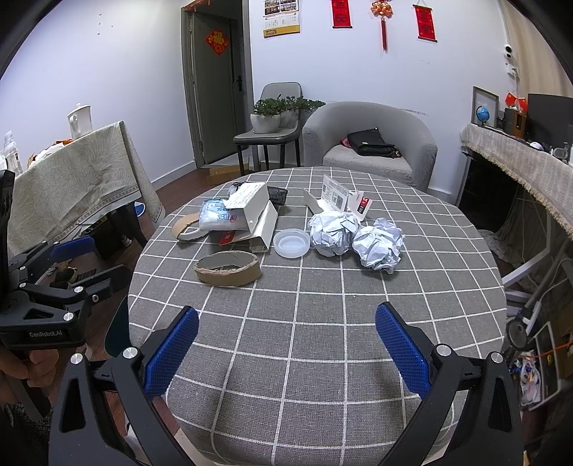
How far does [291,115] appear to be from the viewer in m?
1.450

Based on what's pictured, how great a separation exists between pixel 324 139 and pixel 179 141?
5.736 ft

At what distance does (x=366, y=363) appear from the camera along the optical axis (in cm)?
13.4

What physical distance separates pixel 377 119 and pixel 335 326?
5.038ft

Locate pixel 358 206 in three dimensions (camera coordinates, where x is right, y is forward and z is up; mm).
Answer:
(100, 290, 49)

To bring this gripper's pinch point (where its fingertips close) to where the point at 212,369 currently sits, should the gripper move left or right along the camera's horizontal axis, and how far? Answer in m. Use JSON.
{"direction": "left", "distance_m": 0.055}

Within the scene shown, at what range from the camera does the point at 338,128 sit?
1.268 metres

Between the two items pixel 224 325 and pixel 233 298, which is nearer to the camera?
pixel 224 325

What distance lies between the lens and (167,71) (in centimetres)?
148.6

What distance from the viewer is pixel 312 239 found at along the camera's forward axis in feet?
0.747

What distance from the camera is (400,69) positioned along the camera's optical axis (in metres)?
1.026

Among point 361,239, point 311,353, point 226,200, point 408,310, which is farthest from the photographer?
point 226,200

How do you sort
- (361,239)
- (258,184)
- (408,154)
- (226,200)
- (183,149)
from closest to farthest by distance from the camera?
(361,239)
(226,200)
(258,184)
(408,154)
(183,149)

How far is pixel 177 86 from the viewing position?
1687 mm

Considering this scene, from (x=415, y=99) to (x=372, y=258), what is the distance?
161.5 cm

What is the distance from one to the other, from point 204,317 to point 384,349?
0.494ft

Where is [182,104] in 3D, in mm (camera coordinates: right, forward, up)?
(-1120, 1856, 1488)

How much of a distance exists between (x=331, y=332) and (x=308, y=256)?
9.3 centimetres

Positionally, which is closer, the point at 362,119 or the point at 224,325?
the point at 224,325

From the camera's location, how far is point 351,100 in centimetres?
133.7

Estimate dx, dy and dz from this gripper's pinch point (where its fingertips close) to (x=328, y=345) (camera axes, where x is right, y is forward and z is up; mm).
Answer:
(31, 22, -41)

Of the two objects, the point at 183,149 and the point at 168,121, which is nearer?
the point at 168,121

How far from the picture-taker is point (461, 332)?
0.448ft

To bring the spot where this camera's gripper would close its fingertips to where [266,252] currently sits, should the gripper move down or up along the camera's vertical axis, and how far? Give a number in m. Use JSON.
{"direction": "up", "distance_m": 0.026}

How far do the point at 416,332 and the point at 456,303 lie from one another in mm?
142

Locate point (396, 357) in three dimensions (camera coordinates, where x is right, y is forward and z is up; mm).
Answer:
(50, 81, -52)

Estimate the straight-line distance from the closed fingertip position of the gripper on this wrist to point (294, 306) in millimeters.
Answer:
57
